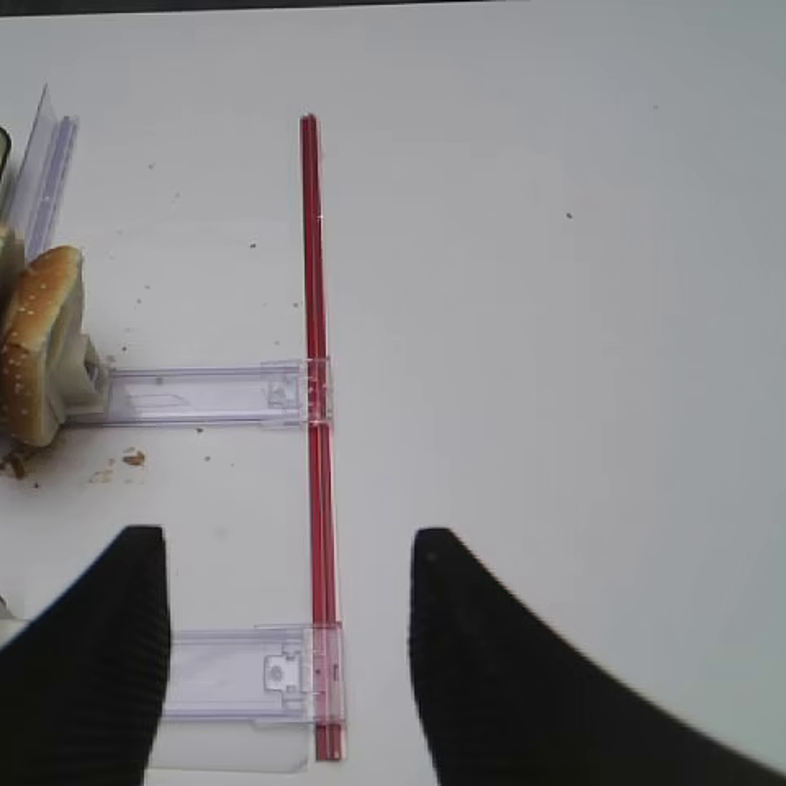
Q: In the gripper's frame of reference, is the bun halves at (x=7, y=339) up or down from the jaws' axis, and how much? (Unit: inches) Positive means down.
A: 1.2
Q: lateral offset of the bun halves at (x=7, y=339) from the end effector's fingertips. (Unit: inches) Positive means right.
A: -4.3
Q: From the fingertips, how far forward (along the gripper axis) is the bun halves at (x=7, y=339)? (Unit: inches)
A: 7.8
